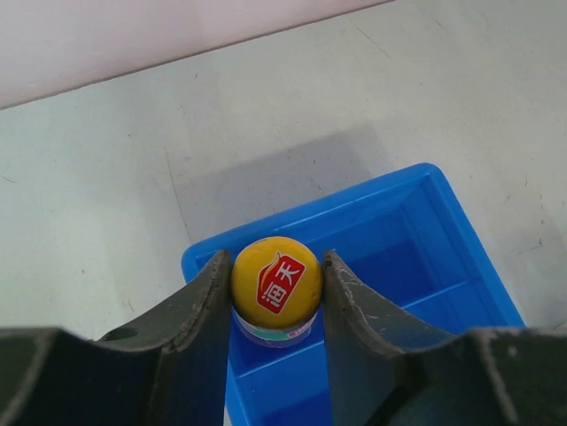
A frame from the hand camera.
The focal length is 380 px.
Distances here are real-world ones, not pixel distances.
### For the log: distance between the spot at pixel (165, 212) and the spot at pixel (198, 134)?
9 centimetres.

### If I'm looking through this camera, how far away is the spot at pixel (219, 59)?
40 centimetres.

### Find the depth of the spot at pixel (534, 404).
3 centimetres.

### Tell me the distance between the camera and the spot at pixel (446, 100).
40 centimetres.

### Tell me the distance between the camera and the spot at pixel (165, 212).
35 centimetres.

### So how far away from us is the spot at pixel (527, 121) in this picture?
40 centimetres.

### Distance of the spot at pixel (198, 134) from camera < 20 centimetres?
No.

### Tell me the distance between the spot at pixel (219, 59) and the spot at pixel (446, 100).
24 centimetres.

